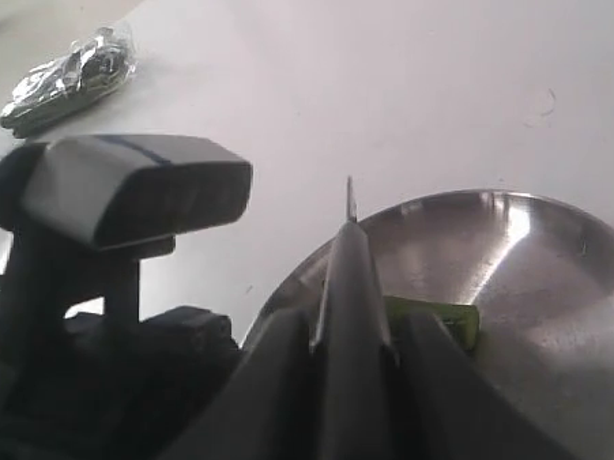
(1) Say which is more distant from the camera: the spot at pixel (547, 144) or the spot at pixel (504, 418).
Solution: the spot at pixel (547, 144)
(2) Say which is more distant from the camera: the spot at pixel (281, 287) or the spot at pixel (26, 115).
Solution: the spot at pixel (26, 115)
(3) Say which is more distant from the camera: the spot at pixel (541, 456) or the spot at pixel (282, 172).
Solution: the spot at pixel (282, 172)
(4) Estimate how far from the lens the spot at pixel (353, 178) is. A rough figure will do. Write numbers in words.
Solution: fifty-six centimetres
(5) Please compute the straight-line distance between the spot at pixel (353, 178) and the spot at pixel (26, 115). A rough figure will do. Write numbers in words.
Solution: fifty-three centimetres
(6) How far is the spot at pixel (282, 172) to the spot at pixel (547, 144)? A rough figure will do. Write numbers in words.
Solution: twenty-three centimetres
